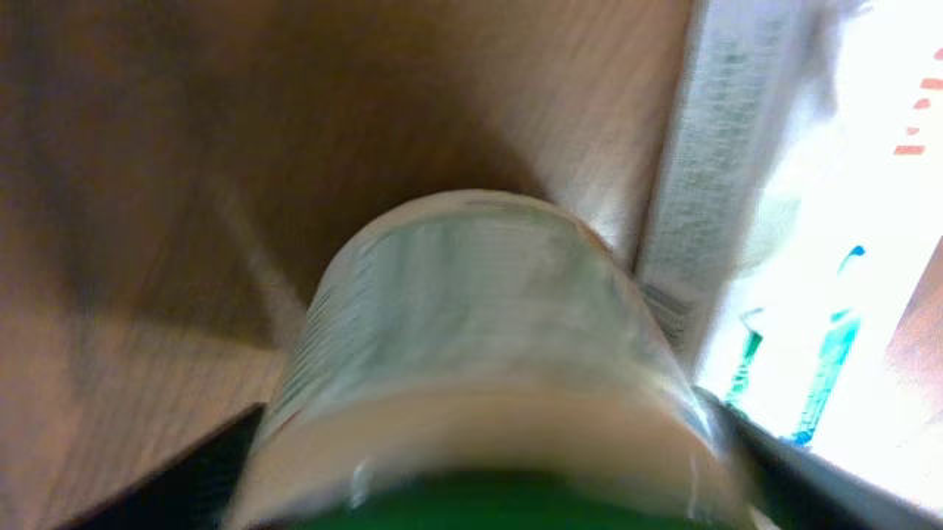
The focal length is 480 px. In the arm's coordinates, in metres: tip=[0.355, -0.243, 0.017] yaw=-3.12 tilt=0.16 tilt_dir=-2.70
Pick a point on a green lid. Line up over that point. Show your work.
Green lid: at (472, 504)
Where the gripper would land: (451, 361)
Offset right in the image ≈ -0.004 m
Offset up in the image ≈ 0.022 m, ignoring height (the point only appears below the landing spot because of the viewpoint)
Image right, in the arm's axes = (cos(yaw), sin(yaw)) = (cos(-3.12), sin(-3.12)) = (-1.000, -0.022)
Image up, in the arm's axes = (-sin(yaw), cos(yaw)) = (0.022, -1.000)
Move = offset right × image right + offset up × image up = -0.004 × (-1.000, -0.022) + 0.022 × (0.022, -1.000) = (0.004, -0.022) m
Target = tip + move = (0.355, -0.243) + (0.004, -0.022) = (0.359, -0.265) m
Distance to move = √(0.004² + (-0.022)²) = 0.022 m
Lined up before moving (within 0.02 m)? 0.022 ≥ 0.02, so no
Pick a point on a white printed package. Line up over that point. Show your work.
White printed package: at (766, 208)
Where the gripper would land: (451, 361)
Offset right in the image ≈ 0.058 m
Offset up in the image ≈ 0.044 m
Image right, in the arm's axes = (cos(yaw), sin(yaw)) = (cos(-3.12), sin(-3.12)) = (-1.000, -0.022)
Image up, in the arm's axes = (-sin(yaw), cos(yaw)) = (0.022, -1.000)
Move = offset right × image right + offset up × image up = 0.058 × (-1.000, -0.022) + 0.044 × (0.022, -1.000) = (-0.057, -0.045) m
Target = tip + move = (0.355, -0.243) + (-0.057, -0.045) = (0.298, -0.288) m
Distance to move = √((-0.057)² + (-0.045)²) = 0.073 m
Lined up before moving (within 0.02 m)? 0.073 ≥ 0.02, so no
